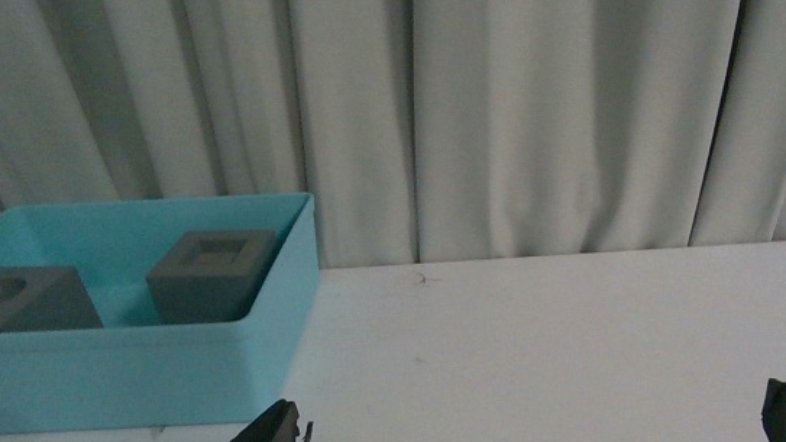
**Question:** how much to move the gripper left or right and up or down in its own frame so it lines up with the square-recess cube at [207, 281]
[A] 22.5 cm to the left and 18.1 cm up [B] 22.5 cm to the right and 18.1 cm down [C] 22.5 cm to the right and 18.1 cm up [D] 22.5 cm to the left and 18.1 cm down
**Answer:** D

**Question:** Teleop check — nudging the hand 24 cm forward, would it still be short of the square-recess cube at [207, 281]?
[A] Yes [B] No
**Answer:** A

